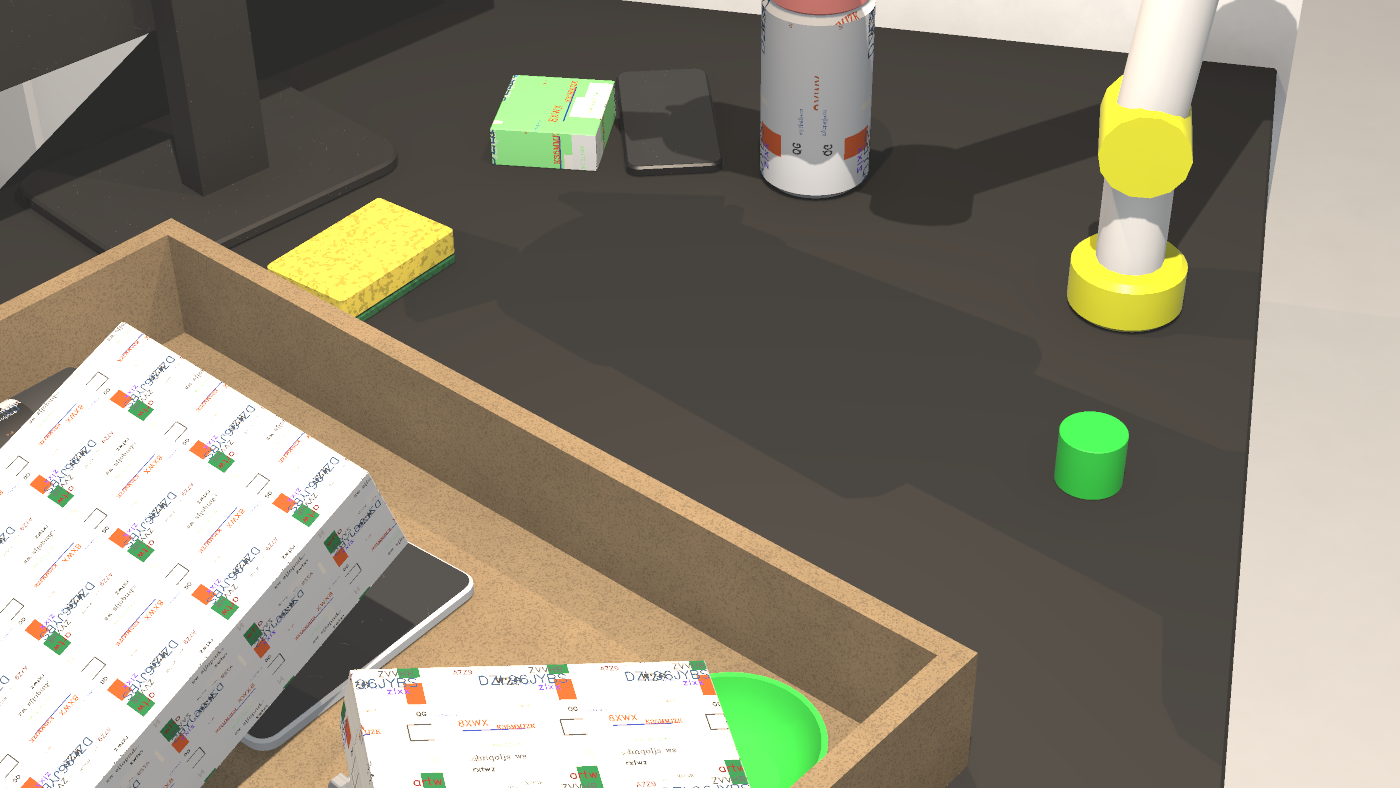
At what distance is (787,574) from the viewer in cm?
108.8

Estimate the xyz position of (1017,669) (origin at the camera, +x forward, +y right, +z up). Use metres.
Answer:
(1.140, 0.163, -0.142)

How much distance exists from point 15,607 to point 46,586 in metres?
0.017

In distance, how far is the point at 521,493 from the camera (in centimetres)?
121.4

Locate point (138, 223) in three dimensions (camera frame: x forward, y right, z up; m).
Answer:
(1.476, -0.374, 0.114)

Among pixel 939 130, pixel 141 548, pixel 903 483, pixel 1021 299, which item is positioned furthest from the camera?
pixel 939 130

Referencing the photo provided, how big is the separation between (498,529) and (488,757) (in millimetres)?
280

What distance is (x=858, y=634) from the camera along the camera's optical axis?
42.23 inches

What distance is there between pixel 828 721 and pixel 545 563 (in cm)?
19.2

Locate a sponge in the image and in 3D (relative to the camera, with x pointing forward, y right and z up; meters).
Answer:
[369,258], at (1.409, -0.210, 0.086)

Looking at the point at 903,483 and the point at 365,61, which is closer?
the point at 903,483

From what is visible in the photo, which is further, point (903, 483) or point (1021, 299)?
point (1021, 299)

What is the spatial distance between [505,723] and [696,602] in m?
0.194

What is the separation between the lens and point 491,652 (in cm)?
114.9

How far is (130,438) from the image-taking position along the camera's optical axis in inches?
42.10

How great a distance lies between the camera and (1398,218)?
2697 mm

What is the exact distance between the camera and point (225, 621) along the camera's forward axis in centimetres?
100.4

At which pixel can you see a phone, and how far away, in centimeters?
(668, 122), 158.4 centimeters

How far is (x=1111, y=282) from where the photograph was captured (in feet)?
4.481
